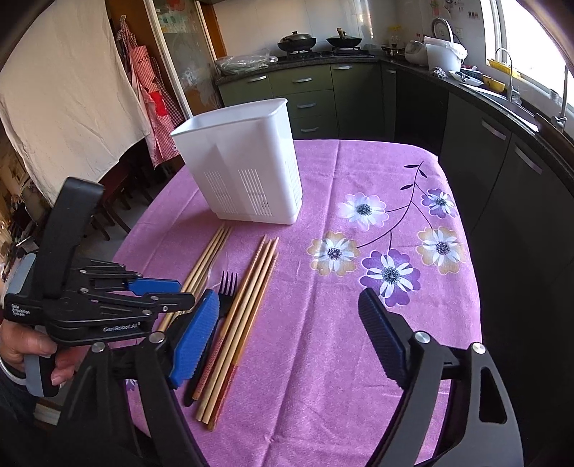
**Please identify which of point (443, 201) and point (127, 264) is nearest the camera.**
Point (443, 201)

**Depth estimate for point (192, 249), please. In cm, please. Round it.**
31 centimetres

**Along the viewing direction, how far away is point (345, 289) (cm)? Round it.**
23 centimetres

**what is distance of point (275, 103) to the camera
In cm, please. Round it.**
22 centimetres

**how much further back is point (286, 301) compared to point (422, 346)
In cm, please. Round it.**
17 centimetres

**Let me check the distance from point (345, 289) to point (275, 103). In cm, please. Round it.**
22 centimetres

